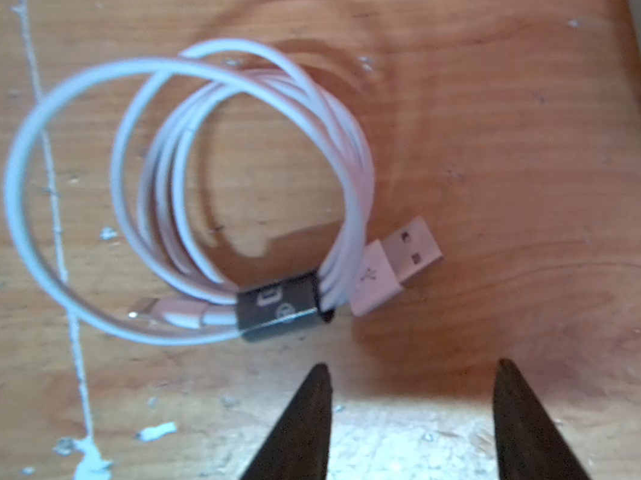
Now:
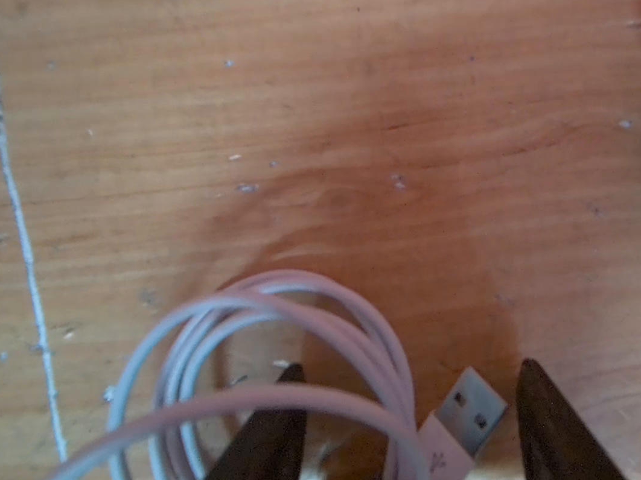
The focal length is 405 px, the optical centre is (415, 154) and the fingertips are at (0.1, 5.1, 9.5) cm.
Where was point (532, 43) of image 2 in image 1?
out of view
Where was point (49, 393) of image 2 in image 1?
[55, 229]
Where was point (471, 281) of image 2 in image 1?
[425, 156]
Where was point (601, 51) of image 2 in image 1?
out of view
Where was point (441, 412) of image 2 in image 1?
[386, 242]
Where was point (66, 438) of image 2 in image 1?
[68, 268]
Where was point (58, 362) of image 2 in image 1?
[64, 204]
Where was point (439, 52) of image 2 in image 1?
out of view
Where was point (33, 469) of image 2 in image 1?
[39, 293]
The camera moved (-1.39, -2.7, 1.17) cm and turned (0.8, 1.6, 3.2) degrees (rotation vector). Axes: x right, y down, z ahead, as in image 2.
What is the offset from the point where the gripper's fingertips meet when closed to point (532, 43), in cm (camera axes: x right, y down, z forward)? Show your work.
Same point in image 1: out of view, so can't triangulate
Depth by eye ~ 10.0 cm
Right of the camera ~ 2.9 cm
Down from the camera ~ -2.5 cm
Offset = (right, down, depth) - fingertips = (2.9, -2.5, 10.0) - (0.1, 5.1, 9.5) = (2.8, -7.6, 0.5) cm
If I closed now, would that point be between the fingertips? no
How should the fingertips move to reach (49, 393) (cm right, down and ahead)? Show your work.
Same point in image 1: (55, 229)
Lens distortion: small, but non-square pixels can throw off triangulation
Depth by eye ~ 9.8 cm
Right of the camera ~ -8.9 cm
Down from the camera ~ 5.5 cm
Offset = (right, down, depth) - fingertips = (-8.9, 5.5, 9.8) - (0.1, 5.1, 9.5) = (-9.0, 0.4, 0.3) cm
If I closed now, would that point be between the fingertips? no
